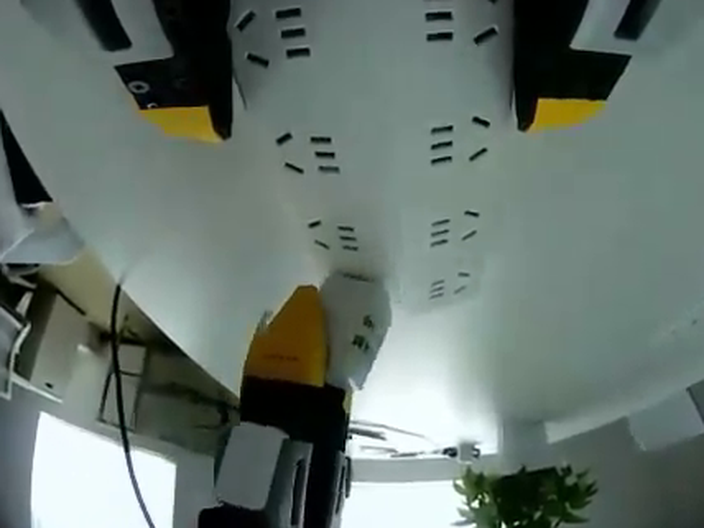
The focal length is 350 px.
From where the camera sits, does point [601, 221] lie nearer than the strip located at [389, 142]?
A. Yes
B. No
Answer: B. No
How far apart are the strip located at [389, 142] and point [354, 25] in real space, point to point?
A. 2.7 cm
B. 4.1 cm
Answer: B. 4.1 cm
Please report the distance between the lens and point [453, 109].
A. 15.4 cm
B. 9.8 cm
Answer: B. 9.8 cm
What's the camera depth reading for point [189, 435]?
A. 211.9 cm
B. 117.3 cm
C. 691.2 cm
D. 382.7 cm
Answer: A. 211.9 cm
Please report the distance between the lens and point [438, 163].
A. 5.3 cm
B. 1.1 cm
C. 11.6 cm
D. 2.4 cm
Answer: C. 11.6 cm
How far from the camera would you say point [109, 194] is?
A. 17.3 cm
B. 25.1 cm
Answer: A. 17.3 cm
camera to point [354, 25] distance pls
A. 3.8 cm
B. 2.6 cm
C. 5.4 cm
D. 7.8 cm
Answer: D. 7.8 cm
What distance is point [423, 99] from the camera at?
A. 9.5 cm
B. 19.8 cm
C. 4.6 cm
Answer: A. 9.5 cm
